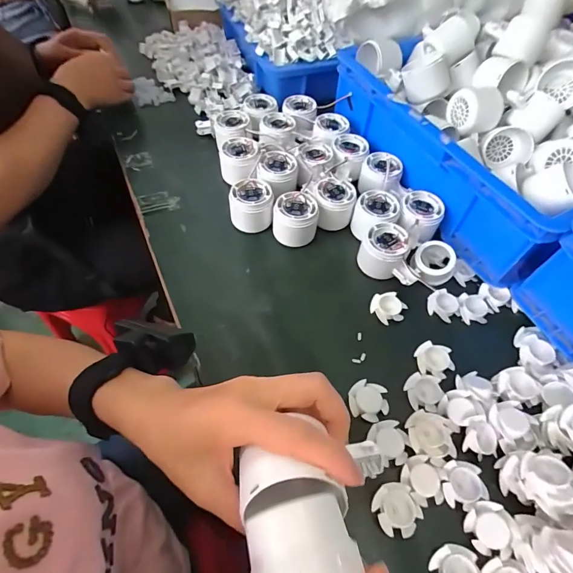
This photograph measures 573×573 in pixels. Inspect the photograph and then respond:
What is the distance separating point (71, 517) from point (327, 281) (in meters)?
0.340

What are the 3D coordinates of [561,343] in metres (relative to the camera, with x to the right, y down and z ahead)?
(0.304, 0.063, 0.405)

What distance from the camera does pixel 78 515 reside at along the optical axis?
0.219m

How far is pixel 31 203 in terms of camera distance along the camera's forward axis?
1.982 ft

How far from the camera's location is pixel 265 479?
0.625ft

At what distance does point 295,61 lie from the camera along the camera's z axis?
23.90 inches

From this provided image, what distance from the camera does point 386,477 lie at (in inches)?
13.43

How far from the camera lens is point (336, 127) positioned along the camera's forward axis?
0.585 m

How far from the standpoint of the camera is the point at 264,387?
0.223 metres

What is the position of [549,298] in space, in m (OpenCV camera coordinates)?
(0.294, 0.013, 0.412)

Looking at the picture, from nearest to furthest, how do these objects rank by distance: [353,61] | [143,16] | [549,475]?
[549,475] → [353,61] → [143,16]

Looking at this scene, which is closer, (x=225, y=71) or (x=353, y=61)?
(x=353, y=61)

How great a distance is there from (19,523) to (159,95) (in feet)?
2.259

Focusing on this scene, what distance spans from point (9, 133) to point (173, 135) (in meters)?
0.230

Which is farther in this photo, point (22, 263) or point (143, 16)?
point (143, 16)

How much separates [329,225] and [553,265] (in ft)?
0.852

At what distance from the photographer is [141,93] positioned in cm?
67.8

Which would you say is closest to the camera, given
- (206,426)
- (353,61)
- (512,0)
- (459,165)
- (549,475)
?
(206,426)

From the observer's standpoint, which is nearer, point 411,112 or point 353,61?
point 411,112

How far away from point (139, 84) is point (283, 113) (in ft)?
0.993

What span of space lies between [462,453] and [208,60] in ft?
2.523

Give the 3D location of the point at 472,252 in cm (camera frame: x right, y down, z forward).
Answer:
(24.6, -4.4, 48.5)

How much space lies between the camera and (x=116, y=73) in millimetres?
587
